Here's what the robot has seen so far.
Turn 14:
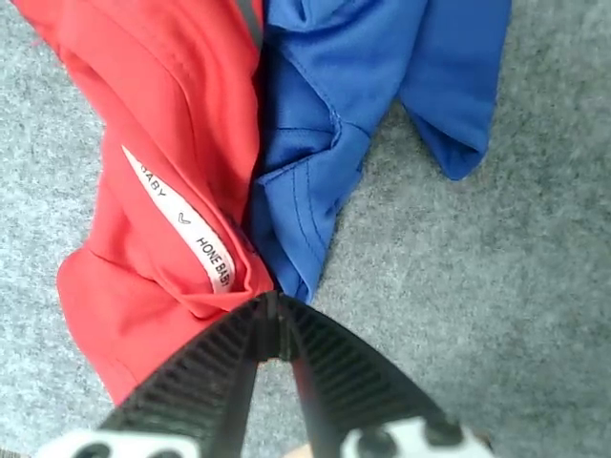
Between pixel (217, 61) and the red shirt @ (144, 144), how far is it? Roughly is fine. Around 33 mm
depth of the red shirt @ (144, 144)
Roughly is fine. Around 130 mm
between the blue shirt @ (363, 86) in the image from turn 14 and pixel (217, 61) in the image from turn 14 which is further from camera The blue shirt @ (363, 86) in the image from turn 14
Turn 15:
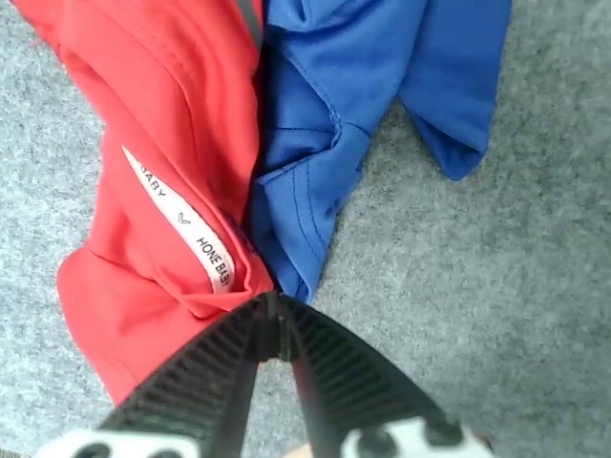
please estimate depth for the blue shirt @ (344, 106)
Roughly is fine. Around 155 mm
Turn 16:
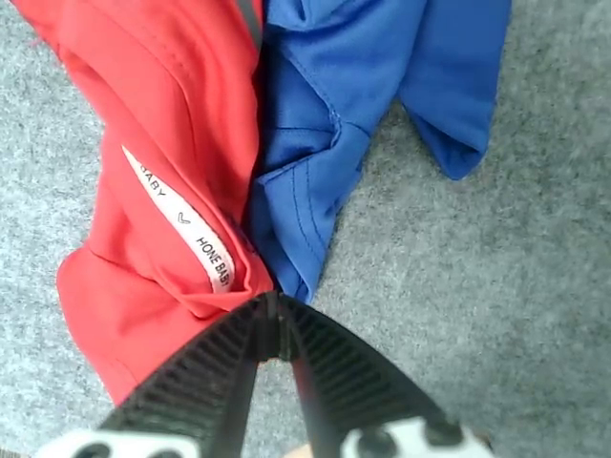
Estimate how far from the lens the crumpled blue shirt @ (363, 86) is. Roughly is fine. Around 154 mm
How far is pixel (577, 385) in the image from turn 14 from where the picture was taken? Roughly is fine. Around 222 mm
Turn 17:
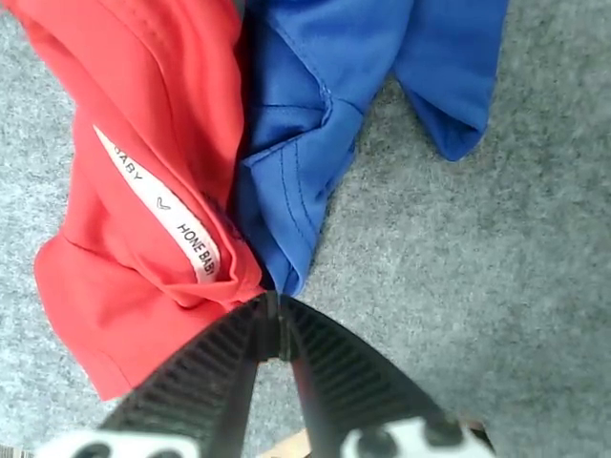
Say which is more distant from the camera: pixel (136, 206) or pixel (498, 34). Pixel (498, 34)
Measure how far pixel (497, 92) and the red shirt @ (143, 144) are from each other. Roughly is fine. Around 146 mm
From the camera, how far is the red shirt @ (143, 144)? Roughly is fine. Around 120 mm
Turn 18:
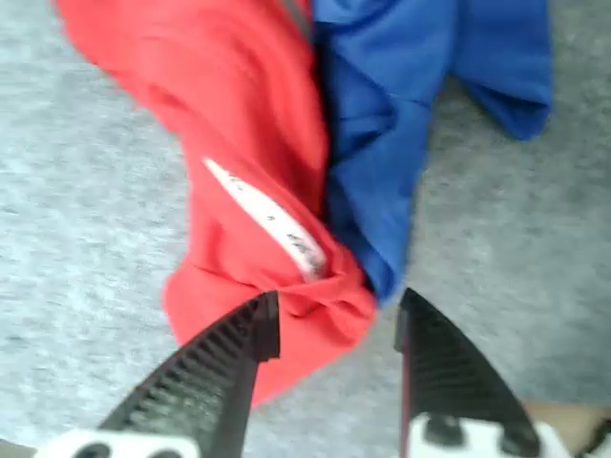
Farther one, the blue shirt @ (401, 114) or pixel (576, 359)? Pixel (576, 359)
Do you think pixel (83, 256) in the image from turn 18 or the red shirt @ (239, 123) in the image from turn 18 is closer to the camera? The red shirt @ (239, 123) in the image from turn 18
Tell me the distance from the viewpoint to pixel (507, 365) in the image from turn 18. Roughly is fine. Around 216 mm
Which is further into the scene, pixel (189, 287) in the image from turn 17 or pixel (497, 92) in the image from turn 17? Pixel (497, 92) in the image from turn 17
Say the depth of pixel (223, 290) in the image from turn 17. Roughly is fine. Around 144 mm
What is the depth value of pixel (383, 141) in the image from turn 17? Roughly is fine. Around 190 mm
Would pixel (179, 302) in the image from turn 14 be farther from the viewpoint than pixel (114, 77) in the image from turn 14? Yep
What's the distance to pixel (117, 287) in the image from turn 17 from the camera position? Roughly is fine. Around 169 mm
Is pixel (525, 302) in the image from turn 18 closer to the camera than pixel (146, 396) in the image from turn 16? Nope
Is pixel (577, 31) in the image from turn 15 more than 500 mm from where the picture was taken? Nope
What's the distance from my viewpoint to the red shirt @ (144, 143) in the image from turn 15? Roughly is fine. Around 130 mm
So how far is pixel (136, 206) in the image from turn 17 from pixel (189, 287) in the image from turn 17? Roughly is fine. Around 31 mm
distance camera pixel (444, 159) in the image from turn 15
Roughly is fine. Around 192 mm
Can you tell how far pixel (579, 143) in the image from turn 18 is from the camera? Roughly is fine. Around 193 mm
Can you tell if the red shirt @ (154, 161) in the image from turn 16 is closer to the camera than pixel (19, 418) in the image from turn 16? Yep
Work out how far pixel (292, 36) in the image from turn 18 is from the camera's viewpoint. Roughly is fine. Around 133 mm
